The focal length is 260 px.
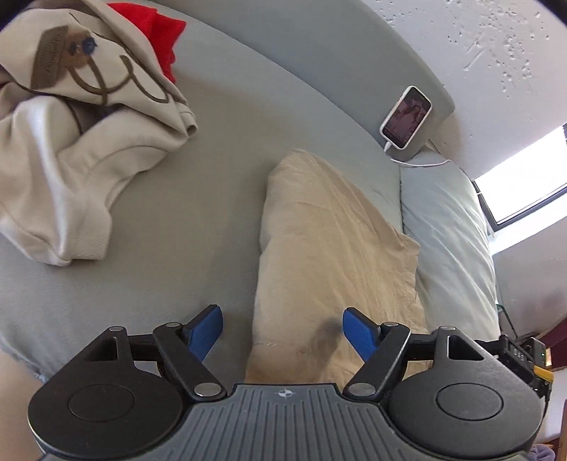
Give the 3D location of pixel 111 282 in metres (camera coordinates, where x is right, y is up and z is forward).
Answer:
(-0.100, -0.020, 0.126)

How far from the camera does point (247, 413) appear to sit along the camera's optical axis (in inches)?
2.01

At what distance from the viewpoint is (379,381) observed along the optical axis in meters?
0.062

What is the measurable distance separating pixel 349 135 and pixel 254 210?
348mm

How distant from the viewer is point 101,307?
0.385 feet

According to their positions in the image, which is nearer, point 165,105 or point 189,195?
point 165,105

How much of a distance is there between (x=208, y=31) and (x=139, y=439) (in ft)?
1.922

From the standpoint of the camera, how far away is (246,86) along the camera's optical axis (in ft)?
1.134

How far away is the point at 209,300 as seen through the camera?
0.545 ft

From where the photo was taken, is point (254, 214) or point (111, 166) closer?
point (111, 166)

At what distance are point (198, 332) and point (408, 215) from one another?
503mm

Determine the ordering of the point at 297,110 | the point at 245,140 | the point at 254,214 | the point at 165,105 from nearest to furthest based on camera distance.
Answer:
1. the point at 165,105
2. the point at 254,214
3. the point at 245,140
4. the point at 297,110

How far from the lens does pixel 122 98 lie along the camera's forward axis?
5.17 inches

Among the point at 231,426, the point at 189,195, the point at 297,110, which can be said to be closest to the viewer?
the point at 231,426

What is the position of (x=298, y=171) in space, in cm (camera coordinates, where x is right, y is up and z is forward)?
(1.1, 6.6, 22.3)

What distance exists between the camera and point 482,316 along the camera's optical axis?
0.377m

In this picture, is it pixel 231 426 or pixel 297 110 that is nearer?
pixel 231 426

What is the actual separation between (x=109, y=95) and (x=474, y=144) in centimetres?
98.6

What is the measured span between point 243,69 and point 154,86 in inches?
10.84

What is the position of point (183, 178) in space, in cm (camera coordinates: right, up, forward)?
(-8.4, 5.7, 20.0)

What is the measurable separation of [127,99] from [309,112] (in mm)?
355

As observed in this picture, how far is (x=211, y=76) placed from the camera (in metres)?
0.305

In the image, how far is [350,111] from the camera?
545 millimetres
